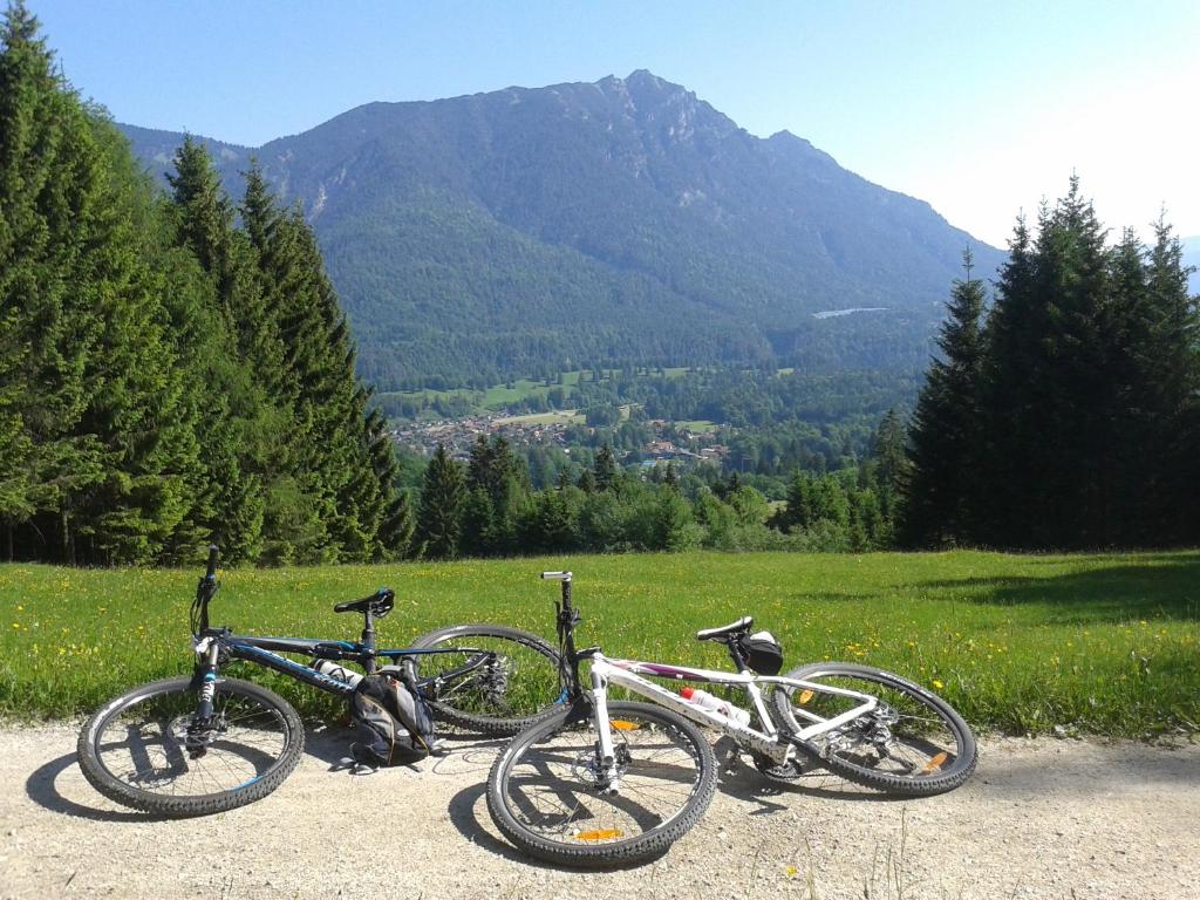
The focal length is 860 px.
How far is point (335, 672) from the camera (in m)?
5.50
